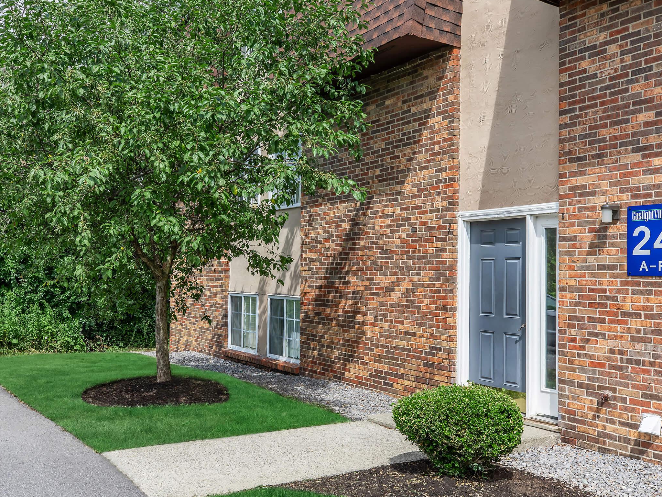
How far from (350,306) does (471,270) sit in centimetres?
244

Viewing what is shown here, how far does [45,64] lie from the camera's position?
21.3 ft

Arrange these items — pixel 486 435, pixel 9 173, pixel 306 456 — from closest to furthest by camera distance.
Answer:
pixel 486 435
pixel 306 456
pixel 9 173

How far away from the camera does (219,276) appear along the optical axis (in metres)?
13.9

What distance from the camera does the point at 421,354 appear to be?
8309 millimetres

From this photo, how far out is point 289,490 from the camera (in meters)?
4.84

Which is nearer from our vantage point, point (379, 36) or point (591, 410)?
point (591, 410)

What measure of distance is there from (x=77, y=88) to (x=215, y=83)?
2.01 m

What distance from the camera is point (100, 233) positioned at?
7.40 metres

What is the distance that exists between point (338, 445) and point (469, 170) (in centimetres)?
389

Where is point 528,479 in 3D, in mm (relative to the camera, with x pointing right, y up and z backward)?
(1726, -2019, -5267)

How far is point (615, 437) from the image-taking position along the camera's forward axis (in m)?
5.92

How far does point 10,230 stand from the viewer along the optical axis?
27.3 ft

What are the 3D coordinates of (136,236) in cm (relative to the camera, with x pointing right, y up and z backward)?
(-261, 17, -791)

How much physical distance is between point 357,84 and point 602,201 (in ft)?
13.1

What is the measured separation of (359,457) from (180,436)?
2.02 meters

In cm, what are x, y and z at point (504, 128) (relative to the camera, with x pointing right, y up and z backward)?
(215, 149, -743)

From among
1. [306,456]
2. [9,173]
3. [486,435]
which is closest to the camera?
[486,435]

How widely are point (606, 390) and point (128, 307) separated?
6811mm

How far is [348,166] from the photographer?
9.82 m

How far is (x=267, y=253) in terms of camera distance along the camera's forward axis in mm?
12030

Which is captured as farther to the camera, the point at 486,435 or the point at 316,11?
the point at 316,11

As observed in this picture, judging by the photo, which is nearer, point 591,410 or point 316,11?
point 591,410
